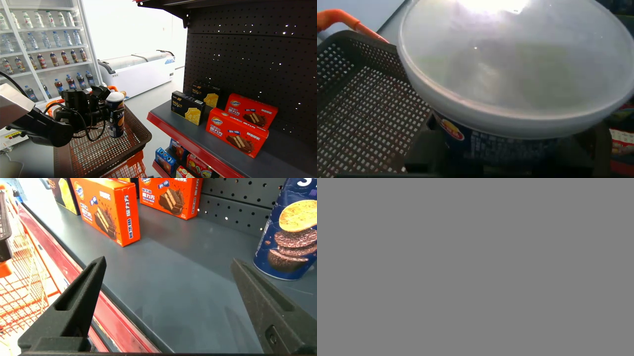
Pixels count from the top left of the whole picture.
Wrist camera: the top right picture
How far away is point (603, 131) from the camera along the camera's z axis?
0.658 ft

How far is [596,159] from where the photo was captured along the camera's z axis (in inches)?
7.63

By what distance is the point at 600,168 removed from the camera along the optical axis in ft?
0.62
